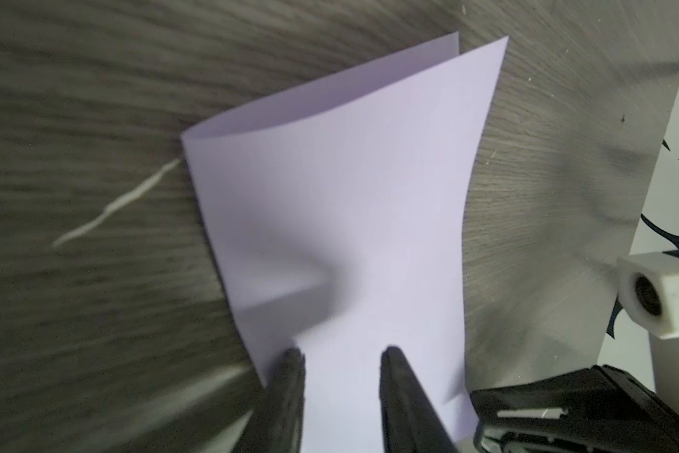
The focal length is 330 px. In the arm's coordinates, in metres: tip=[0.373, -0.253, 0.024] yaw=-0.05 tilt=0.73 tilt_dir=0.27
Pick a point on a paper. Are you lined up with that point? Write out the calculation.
Paper: pixel (333, 285)
Going straight down, the gripper lands at: (314, 350)
Offset right in the picture ≈ 0.007 m
Offset up in the picture ≈ 0.018 m
Picture right, in the arm's axes = (cos(yaw), sin(yaw)) = (cos(-0.05), sin(-0.05)) = (0.999, -0.050)
Picture up, in the arm's axes = (-sin(yaw), cos(yaw)) = (0.050, 0.999)
Move = offset right × picture right + offset up × picture up = 0.007 × (0.999, -0.050) + 0.018 × (0.050, 0.999) = (0.008, 0.018) m
New position = tip + move = (0.373, -0.253) + (0.008, 0.018) = (0.381, -0.235) m
Distance to move = √(0.008² + 0.018²) = 0.01970 m
Lined up (within 0.02 m)? 0.01970 < 0.02, so yes
